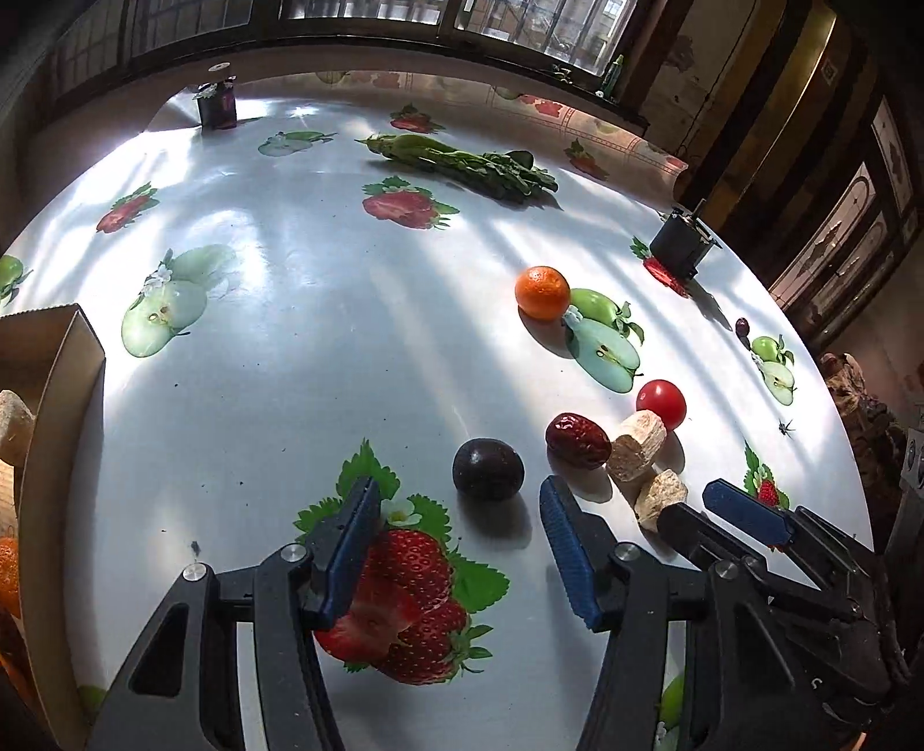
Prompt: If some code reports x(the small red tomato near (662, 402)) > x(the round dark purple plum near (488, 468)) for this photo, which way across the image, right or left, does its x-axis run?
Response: Right.

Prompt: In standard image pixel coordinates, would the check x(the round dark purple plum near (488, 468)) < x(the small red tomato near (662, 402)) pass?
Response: Yes.

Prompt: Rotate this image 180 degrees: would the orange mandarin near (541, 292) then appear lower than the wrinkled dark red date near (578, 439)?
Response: Yes.

